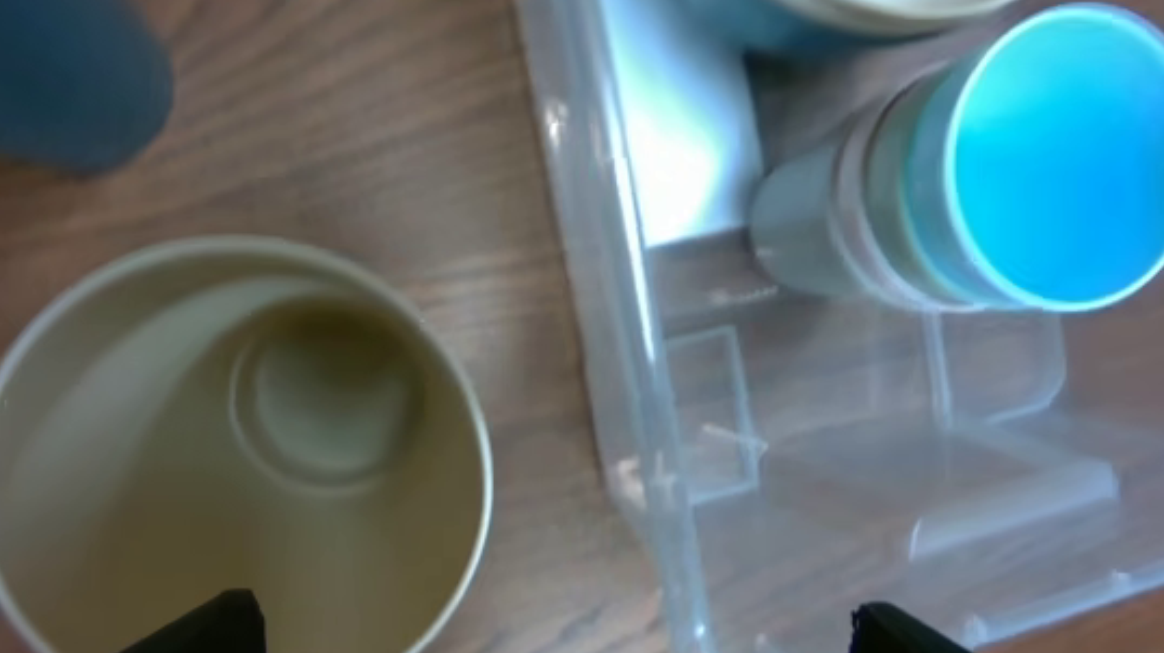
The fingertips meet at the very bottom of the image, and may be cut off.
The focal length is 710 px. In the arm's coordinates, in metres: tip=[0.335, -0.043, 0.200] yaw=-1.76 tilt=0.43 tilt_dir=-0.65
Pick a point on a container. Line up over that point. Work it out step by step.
Container: pixel (810, 489)
Spot straight below the gripper: (459, 416)
Gap right in the image ~ 0.166 m
Gap up in the image ~ -0.037 m
Image right, in the arm's axes = (cos(yaw), sin(yaw)) = (cos(-1.76), sin(-1.76)) = (-0.188, -0.982)
Image up, in the arm's axes = (-sin(yaw), cos(yaw)) = (0.982, -0.188)
Move = gap right * image right + gap up * image up = 0.166 * (-0.188, -0.982) + (-0.037) * (0.982, -0.188) = (-0.068, -0.156) m
Goal = tip + move = (0.335, -0.043) + (-0.068, -0.156) = (0.267, -0.199) m
Distance to move = sqrt((-0.068)**2 + (-0.156)**2) = 0.170 m
Lined up before the move (within 0.02 m)? 0.170 >= 0.02, so no
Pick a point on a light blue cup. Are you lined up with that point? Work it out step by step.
Light blue cup: pixel (1061, 158)
Spot straight below the gripper: (459, 416)
Gap right in the image ~ 0.173 m
Gap up in the image ~ 0.092 m
Image right, in the arm's axes = (cos(yaw), sin(yaw)) = (cos(-1.76), sin(-1.76)) = (-0.188, -0.982)
Image up, in the arm's axes = (-sin(yaw), cos(yaw)) = (0.982, -0.188)
Move = gap right * image right + gap up * image up = 0.173 * (-0.188, -0.982) + 0.092 * (0.982, -0.188) = (0.058, -0.187) m
Goal = tip + move = (0.335, -0.043) + (0.058, -0.187) = (0.393, -0.230) m
Distance to move = sqrt(0.058**2 + (-0.187)**2) = 0.196 m
Lined up (within 0.02 m)? 0.196 >= 0.02, so no
